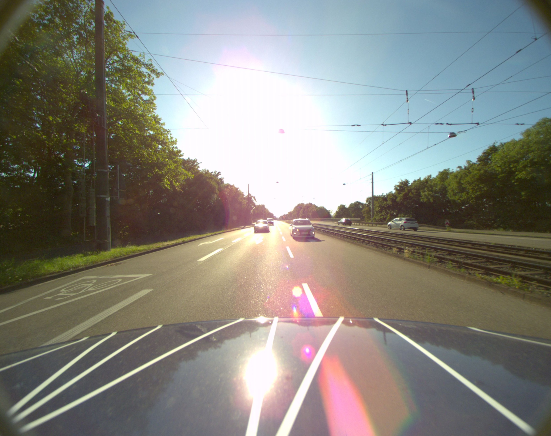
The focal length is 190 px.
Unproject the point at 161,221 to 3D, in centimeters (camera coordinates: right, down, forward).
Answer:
(-1180, 9, 1983)

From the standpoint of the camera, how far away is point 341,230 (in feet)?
70.3

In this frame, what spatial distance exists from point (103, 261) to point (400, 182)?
4524 centimetres

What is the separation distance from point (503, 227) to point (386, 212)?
19.7 metres

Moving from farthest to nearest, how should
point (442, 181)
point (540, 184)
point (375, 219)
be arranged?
1. point (375, 219)
2. point (442, 181)
3. point (540, 184)

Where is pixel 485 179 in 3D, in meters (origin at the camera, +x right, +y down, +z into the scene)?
(23.52, -4.55, 21.78)

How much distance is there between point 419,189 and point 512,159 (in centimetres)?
1503

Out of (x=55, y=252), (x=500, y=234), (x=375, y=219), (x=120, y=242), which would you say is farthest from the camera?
(x=375, y=219)

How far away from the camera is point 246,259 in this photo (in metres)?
8.14

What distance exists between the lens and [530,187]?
18261 millimetres

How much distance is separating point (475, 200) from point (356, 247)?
22311 mm

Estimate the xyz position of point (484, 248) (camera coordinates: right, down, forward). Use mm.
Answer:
(9887, 1338, 9183)

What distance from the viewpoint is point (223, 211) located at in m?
33.7

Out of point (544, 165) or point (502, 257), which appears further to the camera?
point (544, 165)

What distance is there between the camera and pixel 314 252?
914 cm

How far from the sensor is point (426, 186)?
33.3m

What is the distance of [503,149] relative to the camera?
20892 millimetres

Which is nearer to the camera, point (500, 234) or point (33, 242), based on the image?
point (33, 242)

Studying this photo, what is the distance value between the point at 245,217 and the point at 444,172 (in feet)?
137

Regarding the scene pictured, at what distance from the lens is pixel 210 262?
307 inches

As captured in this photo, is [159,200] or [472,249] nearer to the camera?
[472,249]

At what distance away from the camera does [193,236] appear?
19.4 metres

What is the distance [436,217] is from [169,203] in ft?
120
